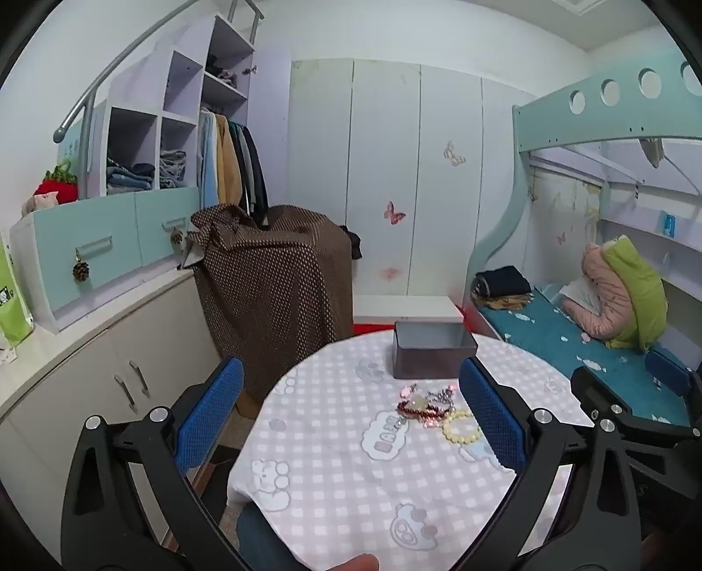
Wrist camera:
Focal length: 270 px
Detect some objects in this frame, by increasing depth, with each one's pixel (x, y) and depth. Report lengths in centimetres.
1. yellow bead bracelet: [473, 438], 30.6 cm
2. gray open box: [421, 350], 42.4 cm
3. folded dark clothes: [148, 170], 64.4 cm
4. brown patterned cloth: [271, 298], 87.3 cm
5. hanging tan garment: [230, 191], 104.7 cm
6. brown patterned cloth: [515, 302], 131.3 cm
7. folded dark clothes: [505, 281], 135.0 cm

